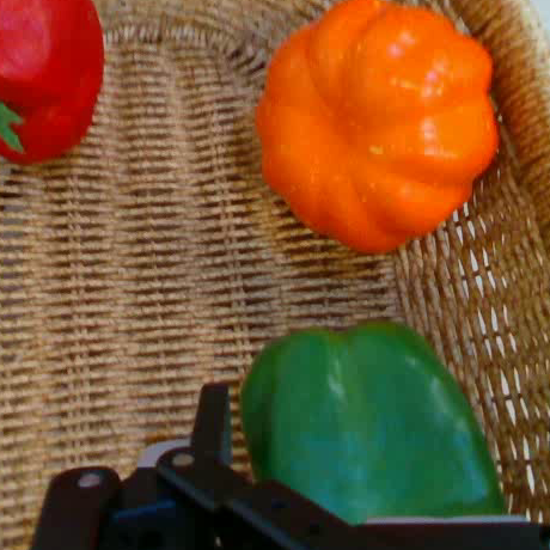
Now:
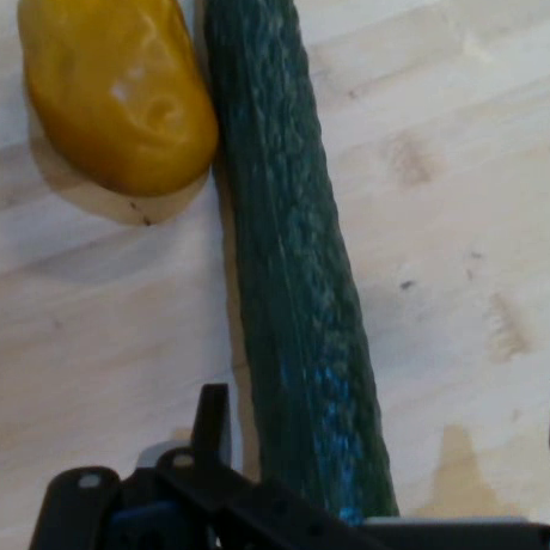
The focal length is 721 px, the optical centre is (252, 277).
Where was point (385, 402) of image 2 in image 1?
out of view
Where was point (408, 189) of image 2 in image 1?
out of view
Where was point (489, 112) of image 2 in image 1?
out of view
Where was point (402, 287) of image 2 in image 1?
out of view
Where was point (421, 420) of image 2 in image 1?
out of view
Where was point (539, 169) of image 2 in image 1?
out of view
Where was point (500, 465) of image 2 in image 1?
out of view
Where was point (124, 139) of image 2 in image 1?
out of view
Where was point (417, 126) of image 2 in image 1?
out of view
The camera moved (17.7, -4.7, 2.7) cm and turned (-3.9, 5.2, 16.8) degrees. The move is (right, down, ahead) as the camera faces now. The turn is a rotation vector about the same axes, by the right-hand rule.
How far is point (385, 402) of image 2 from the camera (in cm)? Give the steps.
In image 1: out of view, so can't triangulate
Estimated depth ~ 24.9 cm
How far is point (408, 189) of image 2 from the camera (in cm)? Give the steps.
In image 1: out of view, so can't triangulate
Estimated depth ~ 27.4 cm
